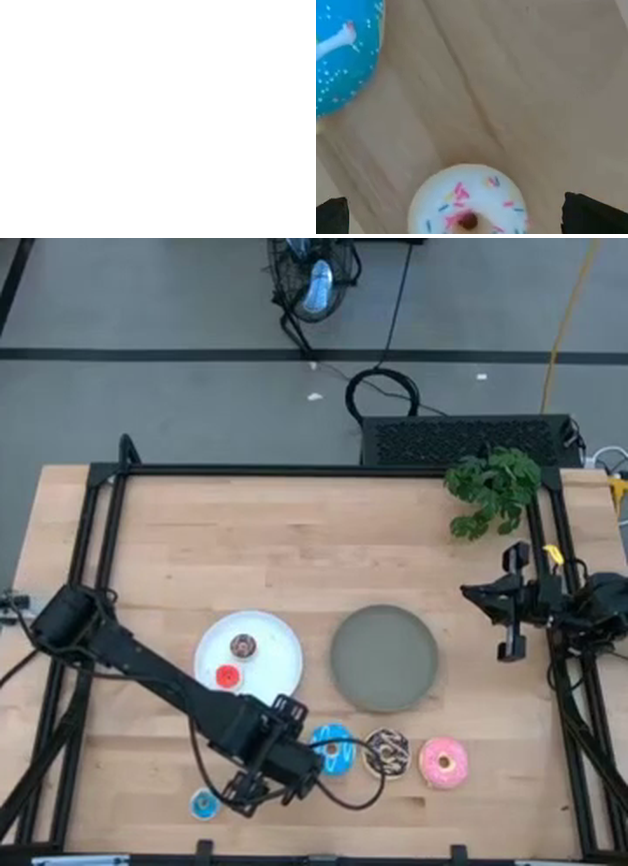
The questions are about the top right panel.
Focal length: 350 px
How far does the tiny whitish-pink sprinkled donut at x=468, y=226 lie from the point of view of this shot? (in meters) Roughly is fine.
~0.15 m.
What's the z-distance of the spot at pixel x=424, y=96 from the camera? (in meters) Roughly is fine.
~0.15 m.
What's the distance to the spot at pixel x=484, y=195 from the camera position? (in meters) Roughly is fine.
~0.14 m.
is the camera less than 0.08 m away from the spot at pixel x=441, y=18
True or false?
False.
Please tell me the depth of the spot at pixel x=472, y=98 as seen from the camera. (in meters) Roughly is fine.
~0.15 m.
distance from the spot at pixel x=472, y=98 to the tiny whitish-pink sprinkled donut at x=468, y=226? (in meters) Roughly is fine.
~0.06 m.
